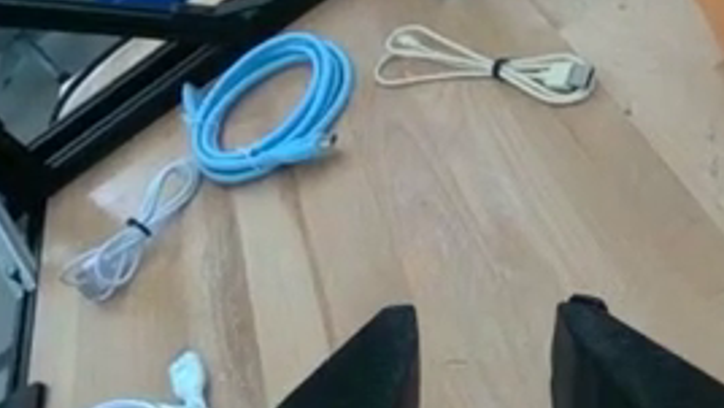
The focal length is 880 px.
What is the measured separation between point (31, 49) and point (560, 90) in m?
3.421

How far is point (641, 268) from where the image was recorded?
1.250ft

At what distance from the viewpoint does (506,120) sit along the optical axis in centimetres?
49.1

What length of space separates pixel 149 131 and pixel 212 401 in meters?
0.310

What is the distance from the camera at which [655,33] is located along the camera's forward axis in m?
0.464

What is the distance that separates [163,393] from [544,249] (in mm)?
240

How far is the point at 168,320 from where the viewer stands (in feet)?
1.824

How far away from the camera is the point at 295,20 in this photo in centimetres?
70.3

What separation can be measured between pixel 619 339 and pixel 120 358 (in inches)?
19.94

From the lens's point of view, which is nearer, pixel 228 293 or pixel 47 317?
pixel 228 293

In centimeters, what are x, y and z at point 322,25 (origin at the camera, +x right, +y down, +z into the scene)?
(-3.0, -13.8, 67.8)

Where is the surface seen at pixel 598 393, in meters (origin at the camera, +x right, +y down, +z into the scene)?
(0.023, 0.019, 0.086)

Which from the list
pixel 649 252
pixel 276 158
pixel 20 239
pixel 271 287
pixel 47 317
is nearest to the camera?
pixel 649 252

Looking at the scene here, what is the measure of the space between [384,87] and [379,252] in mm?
140

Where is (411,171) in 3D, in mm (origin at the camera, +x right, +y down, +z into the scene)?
(29, -19, 509)

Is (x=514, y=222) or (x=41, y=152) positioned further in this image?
(x=41, y=152)

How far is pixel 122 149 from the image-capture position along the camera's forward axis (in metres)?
0.739

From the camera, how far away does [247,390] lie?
1.562 ft

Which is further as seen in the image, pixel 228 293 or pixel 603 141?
pixel 228 293

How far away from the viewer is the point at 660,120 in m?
0.427

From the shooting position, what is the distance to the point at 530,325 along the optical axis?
0.396 meters

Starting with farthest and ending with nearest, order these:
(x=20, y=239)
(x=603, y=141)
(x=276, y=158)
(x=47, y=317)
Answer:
(x=20, y=239), (x=47, y=317), (x=276, y=158), (x=603, y=141)

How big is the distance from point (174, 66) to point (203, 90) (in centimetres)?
4.8
